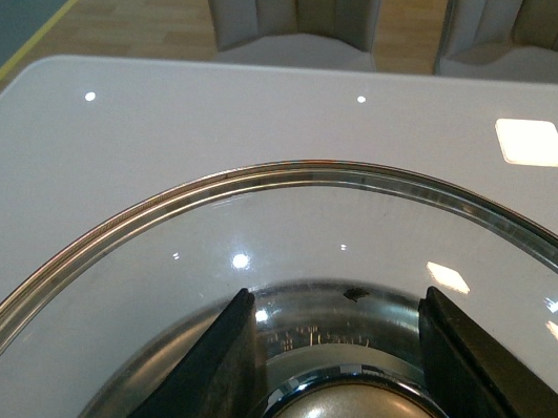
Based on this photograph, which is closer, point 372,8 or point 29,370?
point 29,370

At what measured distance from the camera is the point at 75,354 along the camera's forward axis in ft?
0.51

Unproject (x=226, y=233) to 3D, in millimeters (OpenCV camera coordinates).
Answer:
(-21, 10, 172)

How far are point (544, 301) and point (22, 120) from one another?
0.61 metres

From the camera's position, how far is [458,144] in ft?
1.58

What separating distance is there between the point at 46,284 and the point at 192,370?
101mm

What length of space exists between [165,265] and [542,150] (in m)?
0.47

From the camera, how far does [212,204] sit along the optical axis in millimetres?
173

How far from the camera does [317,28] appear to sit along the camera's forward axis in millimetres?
1218

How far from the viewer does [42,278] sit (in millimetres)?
149

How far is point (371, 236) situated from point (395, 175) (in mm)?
28

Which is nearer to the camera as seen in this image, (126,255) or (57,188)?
(126,255)

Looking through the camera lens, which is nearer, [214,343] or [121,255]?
[214,343]

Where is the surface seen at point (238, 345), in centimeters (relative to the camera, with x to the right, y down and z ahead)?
(-0.8, 2.6, 8.1)

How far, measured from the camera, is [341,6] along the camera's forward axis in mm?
1127

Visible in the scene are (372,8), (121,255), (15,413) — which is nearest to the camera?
(15,413)

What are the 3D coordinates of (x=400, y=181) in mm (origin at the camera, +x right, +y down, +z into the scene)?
(51, -12, 174)

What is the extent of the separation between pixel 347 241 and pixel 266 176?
43 mm

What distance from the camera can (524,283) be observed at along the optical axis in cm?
15.2

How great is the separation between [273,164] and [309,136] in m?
0.34

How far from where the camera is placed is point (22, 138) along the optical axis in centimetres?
53.3

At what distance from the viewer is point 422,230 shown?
0.542 feet

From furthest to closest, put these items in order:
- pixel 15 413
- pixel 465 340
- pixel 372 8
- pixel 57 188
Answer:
pixel 372 8 > pixel 57 188 > pixel 15 413 > pixel 465 340
